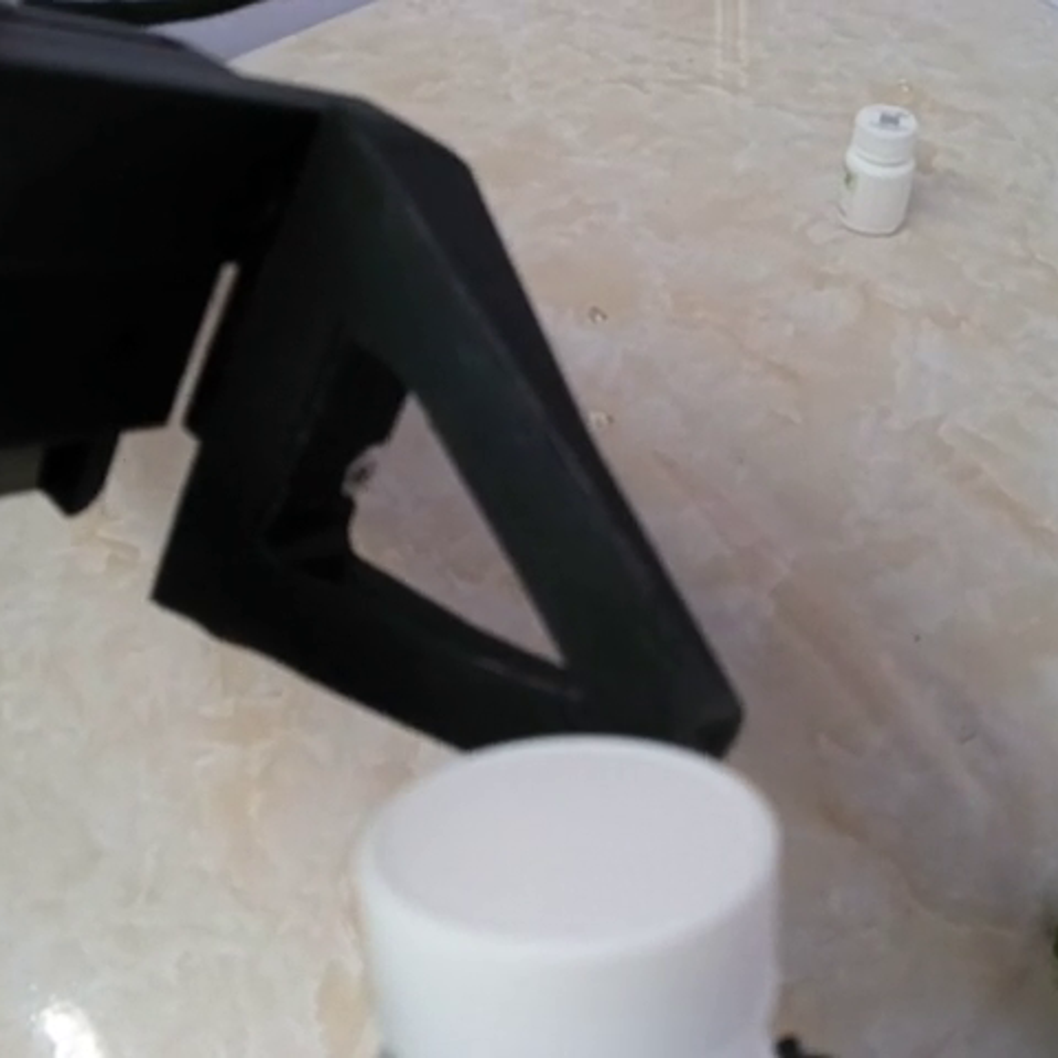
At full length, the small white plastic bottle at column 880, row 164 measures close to 55 millimeters.
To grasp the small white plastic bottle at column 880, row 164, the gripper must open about 27 millimeters.
